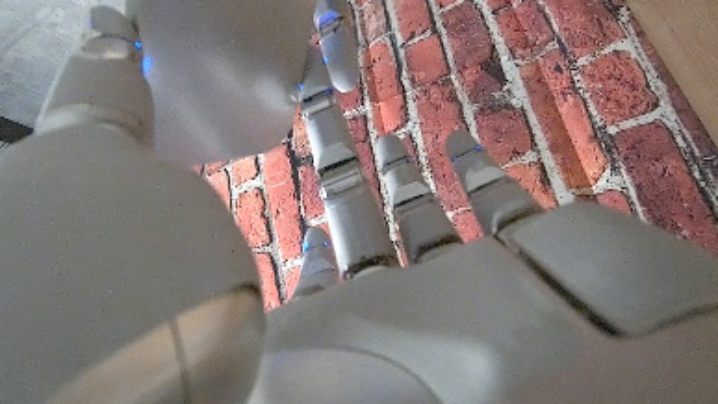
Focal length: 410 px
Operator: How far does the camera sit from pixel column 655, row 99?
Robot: 50.6 cm
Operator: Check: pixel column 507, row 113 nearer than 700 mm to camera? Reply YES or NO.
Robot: YES
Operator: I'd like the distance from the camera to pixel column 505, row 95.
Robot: 58.2 cm
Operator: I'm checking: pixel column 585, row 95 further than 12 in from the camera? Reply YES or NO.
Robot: YES
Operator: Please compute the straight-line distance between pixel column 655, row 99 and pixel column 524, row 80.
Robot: 14.2 cm
